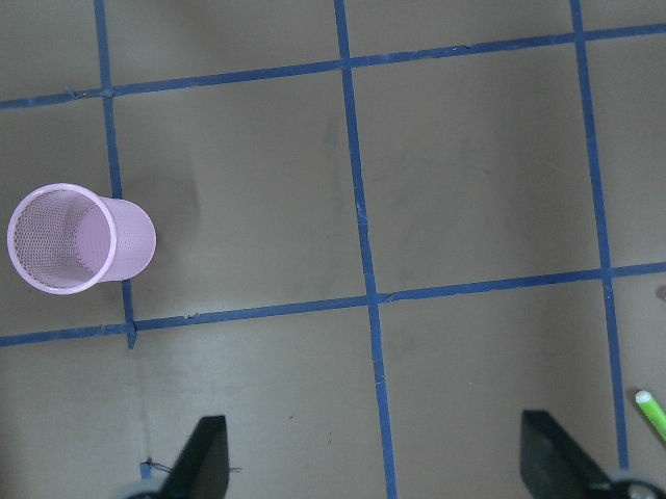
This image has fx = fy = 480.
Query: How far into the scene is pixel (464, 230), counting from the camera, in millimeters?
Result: Pixel (464, 230) sits about 487 mm away.
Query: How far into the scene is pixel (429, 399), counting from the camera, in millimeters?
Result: Pixel (429, 399) sits about 488 mm away.
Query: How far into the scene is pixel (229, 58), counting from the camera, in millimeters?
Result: Pixel (229, 58) sits about 487 mm away.
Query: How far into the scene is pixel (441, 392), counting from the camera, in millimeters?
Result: Pixel (441, 392) sits about 488 mm away.
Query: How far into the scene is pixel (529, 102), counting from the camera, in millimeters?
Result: Pixel (529, 102) sits about 487 mm away.
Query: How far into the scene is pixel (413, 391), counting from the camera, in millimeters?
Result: Pixel (413, 391) sits about 488 mm away.
